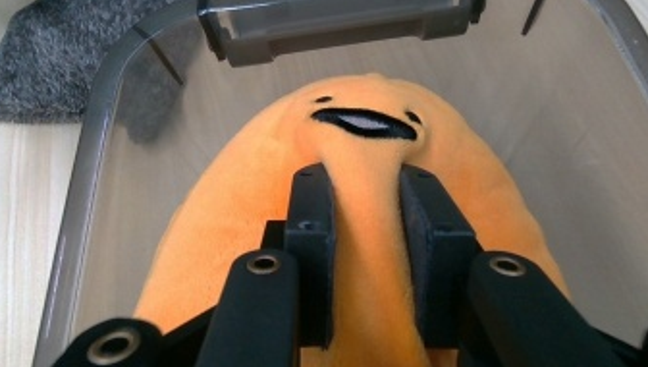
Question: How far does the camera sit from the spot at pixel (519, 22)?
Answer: roughly 5.8 in

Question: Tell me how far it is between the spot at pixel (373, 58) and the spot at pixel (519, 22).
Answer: roughly 5.6 in

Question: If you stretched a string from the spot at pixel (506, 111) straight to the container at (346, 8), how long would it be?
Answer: roughly 6.1 in

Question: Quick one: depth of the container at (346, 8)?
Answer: roughly 5.6 in

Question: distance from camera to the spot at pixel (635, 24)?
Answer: roughly 4.7 in

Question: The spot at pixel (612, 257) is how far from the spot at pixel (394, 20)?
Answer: roughly 6.7 in

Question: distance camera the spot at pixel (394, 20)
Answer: roughly 5.8 in

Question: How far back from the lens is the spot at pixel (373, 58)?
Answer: roughly 11.1 in

